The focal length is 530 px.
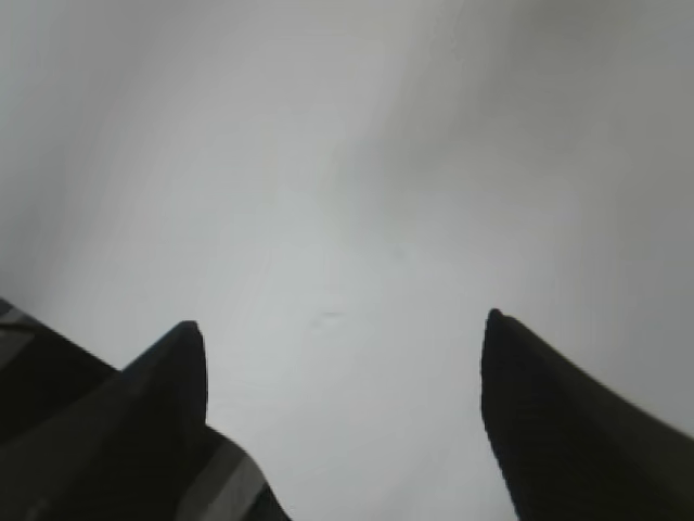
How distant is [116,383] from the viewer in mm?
91

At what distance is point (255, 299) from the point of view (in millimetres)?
290

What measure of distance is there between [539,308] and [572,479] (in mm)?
204

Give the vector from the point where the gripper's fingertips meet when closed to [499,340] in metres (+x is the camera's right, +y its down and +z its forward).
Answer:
(0.031, -0.006, -0.015)

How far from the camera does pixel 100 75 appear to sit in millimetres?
281

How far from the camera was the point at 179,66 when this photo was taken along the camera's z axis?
276mm

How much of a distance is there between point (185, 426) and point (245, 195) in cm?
18.7

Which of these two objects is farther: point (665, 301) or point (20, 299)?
point (20, 299)

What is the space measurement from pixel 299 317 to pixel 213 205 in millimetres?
76

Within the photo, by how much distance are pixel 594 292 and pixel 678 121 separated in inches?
3.52

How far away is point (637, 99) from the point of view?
0.828 feet

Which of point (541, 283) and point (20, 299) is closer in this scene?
point (541, 283)

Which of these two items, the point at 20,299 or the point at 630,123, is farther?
the point at 20,299

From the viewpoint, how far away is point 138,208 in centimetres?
29.0

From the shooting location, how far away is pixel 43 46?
282 millimetres

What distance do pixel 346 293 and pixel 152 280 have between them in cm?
10.8

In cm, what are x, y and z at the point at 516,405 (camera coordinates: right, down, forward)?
(3.1, 3.1, 10.0)

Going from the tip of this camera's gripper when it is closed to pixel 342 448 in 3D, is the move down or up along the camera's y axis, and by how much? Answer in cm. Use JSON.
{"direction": "down", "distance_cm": 9.1}

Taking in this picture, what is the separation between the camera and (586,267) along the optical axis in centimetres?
26.7

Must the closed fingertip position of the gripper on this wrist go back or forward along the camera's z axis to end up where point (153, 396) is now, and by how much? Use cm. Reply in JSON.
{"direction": "back", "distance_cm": 3.0}

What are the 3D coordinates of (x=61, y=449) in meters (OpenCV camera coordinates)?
(-0.039, 0.028, 0.072)

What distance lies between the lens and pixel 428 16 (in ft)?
0.846

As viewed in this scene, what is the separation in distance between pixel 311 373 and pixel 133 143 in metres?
0.156

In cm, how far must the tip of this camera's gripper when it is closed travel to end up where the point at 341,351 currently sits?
17.2

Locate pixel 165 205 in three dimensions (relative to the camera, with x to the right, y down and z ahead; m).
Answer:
(-0.099, -0.019, 0.288)
